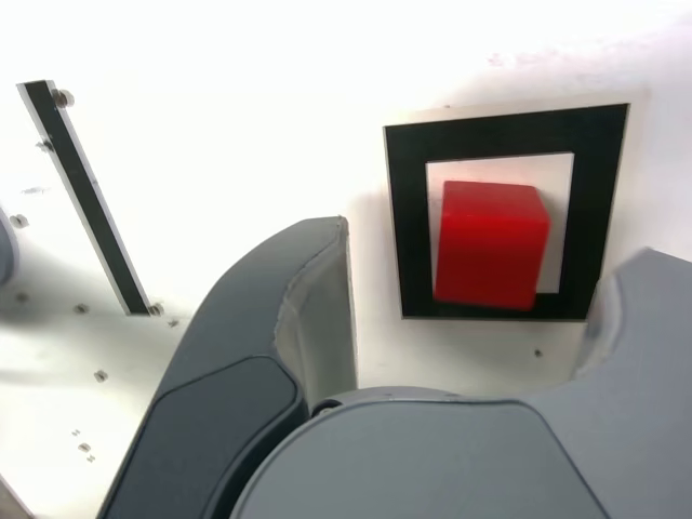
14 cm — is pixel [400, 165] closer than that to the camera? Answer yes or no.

no

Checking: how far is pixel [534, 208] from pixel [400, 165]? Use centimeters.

Looks like 6.3 cm.

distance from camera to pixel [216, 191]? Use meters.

It's 0.226 m away.

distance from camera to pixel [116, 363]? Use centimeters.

Roughly 32.1 cm.

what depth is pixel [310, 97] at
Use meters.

Maybe 0.190 m.

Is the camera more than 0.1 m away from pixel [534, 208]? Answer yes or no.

yes

